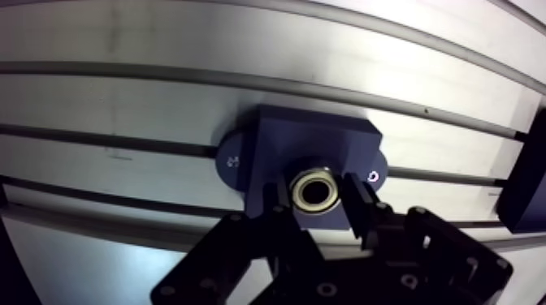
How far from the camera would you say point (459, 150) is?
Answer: Roughly 21.4 cm from the viewpoint.
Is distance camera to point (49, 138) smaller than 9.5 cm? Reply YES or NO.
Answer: NO.
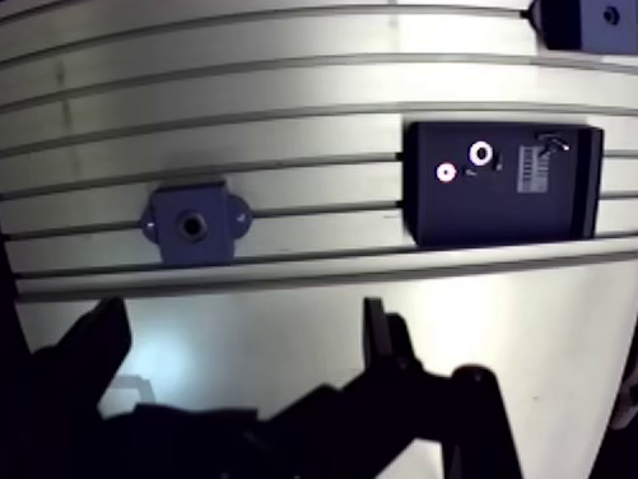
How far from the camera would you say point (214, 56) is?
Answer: Roughly 44.5 cm from the viewpoint.
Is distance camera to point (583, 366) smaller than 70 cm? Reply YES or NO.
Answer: YES.
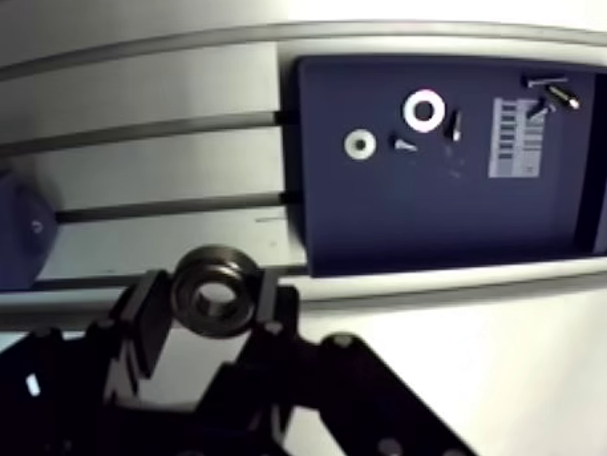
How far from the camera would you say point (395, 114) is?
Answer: Roughly 28.4 cm from the viewpoint.
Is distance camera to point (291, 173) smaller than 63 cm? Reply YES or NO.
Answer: YES.
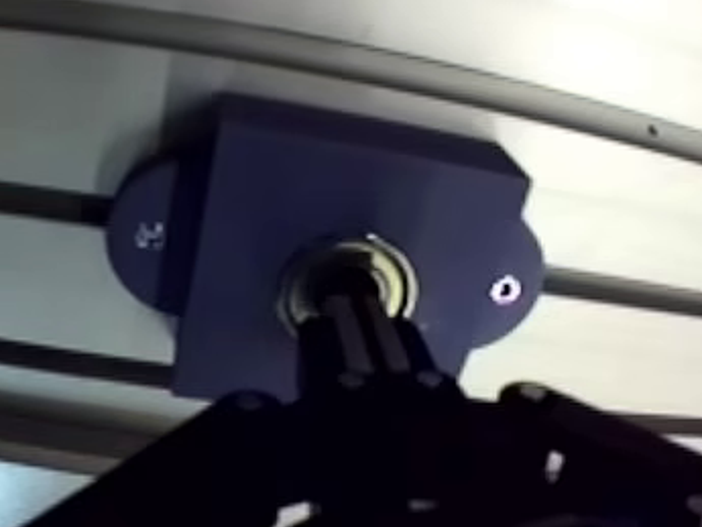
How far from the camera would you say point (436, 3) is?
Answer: Roughly 18.2 cm from the viewpoint.
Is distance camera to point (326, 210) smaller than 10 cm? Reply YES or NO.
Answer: NO.
